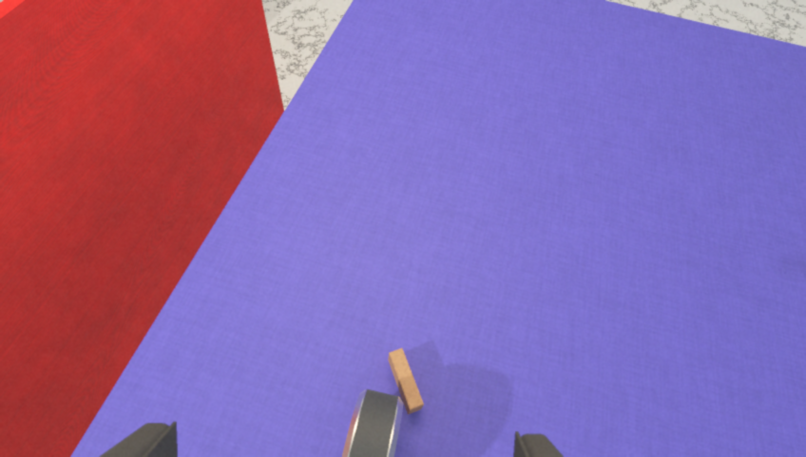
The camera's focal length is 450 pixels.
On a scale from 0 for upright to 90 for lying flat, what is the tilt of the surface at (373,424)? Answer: 72°
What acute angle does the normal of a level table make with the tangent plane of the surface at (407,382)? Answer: 89°
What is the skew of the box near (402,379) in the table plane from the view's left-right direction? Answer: 69°
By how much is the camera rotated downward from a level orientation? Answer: 58°
